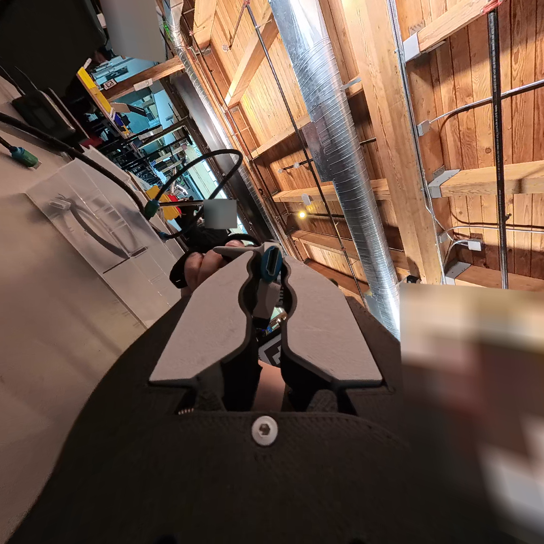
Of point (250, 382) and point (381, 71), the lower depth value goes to point (250, 382).
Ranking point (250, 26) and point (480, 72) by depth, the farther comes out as point (250, 26).
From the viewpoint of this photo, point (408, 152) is 2.27 m away.
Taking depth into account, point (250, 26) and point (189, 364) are 5.45 m apart.
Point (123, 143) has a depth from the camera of 3.42 m.
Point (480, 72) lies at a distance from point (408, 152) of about 0.69 m.
